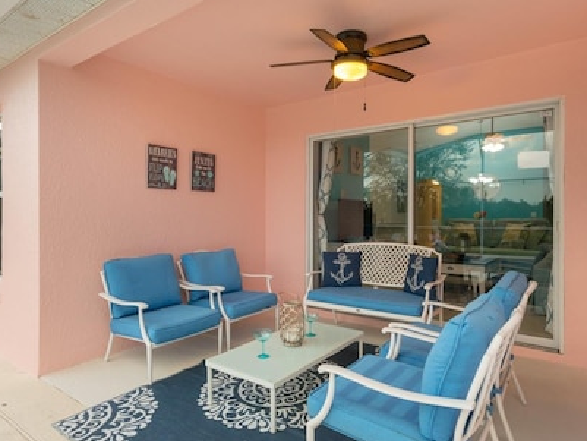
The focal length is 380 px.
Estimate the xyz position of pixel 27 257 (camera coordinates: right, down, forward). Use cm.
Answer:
(-221, 32, 324)

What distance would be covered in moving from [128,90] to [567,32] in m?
3.89

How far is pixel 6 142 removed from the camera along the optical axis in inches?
138

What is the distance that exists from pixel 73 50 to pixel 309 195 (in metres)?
2.86

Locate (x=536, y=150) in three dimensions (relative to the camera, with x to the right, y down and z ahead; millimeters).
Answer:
(2284, -647, 3491)

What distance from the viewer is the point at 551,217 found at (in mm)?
3385

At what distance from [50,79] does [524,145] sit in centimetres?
419

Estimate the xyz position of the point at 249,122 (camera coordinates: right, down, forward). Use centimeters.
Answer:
(-56, -128, 513)

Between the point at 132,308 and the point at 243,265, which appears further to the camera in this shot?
the point at 243,265

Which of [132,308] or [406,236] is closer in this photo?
[132,308]

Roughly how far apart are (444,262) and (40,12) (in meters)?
3.95

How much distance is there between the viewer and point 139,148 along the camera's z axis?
12.7ft

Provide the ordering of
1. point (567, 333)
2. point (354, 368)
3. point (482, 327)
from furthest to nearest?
point (567, 333) > point (354, 368) > point (482, 327)

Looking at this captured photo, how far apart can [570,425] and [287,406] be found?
70.1 inches

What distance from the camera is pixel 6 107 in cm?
351

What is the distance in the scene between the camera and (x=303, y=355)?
256 centimetres

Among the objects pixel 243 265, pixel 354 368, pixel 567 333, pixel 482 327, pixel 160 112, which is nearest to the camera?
pixel 482 327

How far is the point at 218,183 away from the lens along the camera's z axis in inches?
184

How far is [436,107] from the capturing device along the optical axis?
397 cm

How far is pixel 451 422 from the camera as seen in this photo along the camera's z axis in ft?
4.59

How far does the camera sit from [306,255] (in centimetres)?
494

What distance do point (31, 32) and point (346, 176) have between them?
3291 mm

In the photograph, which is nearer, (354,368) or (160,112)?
(354,368)
